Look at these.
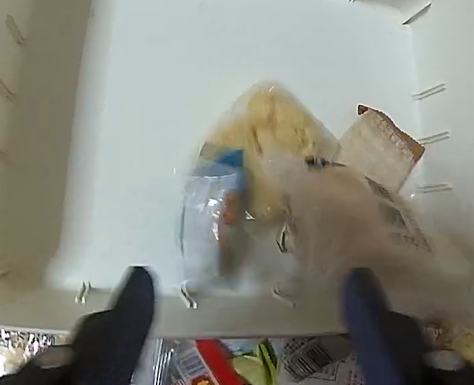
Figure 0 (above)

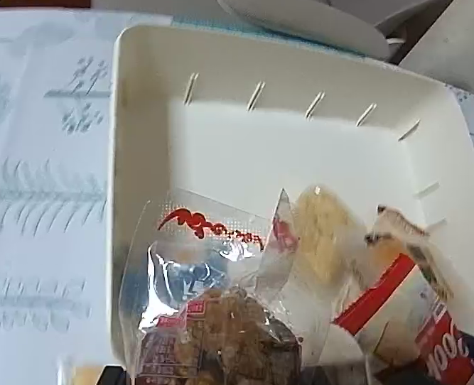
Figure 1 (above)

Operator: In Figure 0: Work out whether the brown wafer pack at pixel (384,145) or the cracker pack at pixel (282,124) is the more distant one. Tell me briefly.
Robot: Farther: the brown wafer pack
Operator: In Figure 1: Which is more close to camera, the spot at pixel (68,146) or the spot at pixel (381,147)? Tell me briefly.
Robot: The spot at pixel (68,146), by the look of it.
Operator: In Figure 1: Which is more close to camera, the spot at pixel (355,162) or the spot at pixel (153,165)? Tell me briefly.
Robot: It's the spot at pixel (153,165).
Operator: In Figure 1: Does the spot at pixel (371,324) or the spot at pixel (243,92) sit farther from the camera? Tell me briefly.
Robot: The spot at pixel (243,92) is farther.
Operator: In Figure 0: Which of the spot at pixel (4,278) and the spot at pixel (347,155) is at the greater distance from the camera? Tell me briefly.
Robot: It's the spot at pixel (347,155).
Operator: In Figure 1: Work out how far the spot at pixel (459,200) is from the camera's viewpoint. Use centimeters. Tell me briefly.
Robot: That's 38.2 centimeters.
